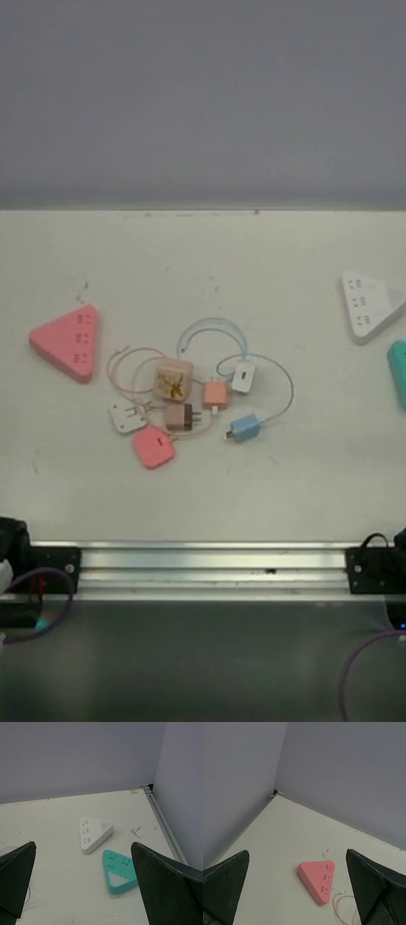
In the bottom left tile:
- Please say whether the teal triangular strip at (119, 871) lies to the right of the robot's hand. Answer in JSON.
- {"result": true}
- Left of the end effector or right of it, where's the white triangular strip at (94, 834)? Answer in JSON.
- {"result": "right"}
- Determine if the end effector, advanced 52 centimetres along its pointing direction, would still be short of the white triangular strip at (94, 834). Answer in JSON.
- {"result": false}
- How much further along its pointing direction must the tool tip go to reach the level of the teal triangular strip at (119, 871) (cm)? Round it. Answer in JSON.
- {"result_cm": 11}
